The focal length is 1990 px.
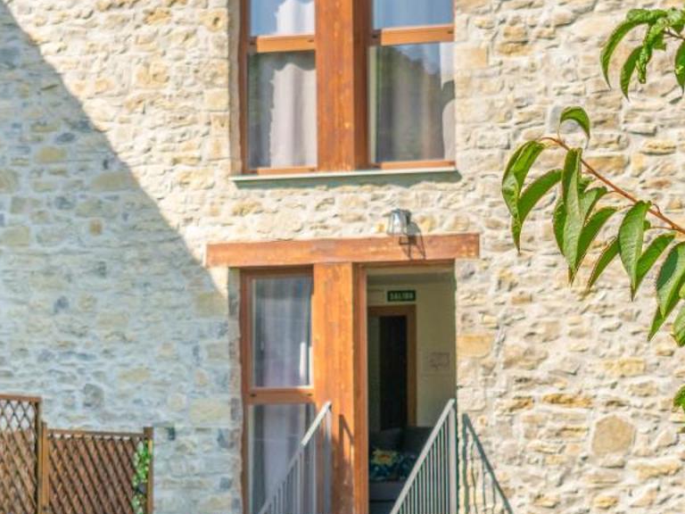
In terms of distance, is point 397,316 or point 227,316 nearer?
point 227,316

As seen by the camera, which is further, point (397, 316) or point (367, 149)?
point (397, 316)

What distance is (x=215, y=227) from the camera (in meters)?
15.4

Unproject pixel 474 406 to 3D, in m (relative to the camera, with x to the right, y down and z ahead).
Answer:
(0.98, 1.12, 14.79)

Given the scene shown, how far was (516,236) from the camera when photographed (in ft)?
10.1

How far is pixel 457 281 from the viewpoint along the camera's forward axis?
48.6ft

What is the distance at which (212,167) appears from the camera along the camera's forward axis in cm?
1541

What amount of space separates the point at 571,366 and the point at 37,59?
4877mm

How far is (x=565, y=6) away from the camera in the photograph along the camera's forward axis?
14.8 metres

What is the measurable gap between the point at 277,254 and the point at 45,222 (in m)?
1.89

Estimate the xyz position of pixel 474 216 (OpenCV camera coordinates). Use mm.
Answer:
(992, -302, 14894)

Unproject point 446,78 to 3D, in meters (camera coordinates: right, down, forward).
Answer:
(0.80, -1.37, 15.34)

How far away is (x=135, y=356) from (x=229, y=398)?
85 cm

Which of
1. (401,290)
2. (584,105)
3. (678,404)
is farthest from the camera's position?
(401,290)

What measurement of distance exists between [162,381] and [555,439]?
3057 millimetres

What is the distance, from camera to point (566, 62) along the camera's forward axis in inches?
584

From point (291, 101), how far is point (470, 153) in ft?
5.12

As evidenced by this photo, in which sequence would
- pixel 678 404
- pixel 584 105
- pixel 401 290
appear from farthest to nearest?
pixel 401 290, pixel 584 105, pixel 678 404

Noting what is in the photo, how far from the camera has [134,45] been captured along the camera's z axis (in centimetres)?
1565

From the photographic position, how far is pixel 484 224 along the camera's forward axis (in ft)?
48.8

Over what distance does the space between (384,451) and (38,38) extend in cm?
539

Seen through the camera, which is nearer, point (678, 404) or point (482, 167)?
point (678, 404)

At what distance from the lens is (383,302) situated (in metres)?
20.3
